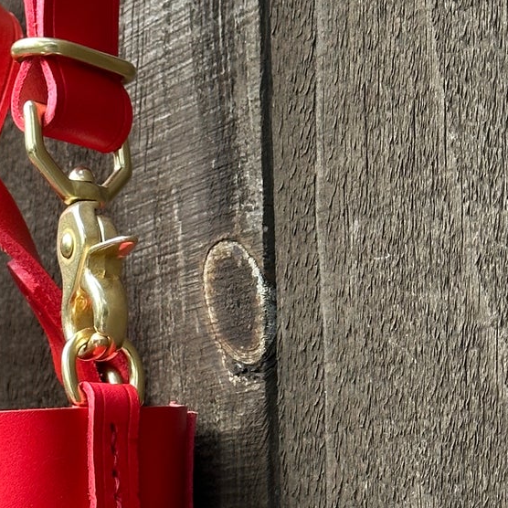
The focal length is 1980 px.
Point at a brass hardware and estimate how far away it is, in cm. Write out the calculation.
Pixel: (89, 260)
Opposite edges: (37, 102), (111, 380)
Apparent span = √((111 - 37)² + (380 - 102)²) = 288 px
Physical span ≈ 7.2 cm
Depth = focal length · physical span / apparent span = 1980 · 7.2 / 288 = 49.5 cm
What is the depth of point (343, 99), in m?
0.498
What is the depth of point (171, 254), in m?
0.548
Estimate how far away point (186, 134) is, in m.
0.541
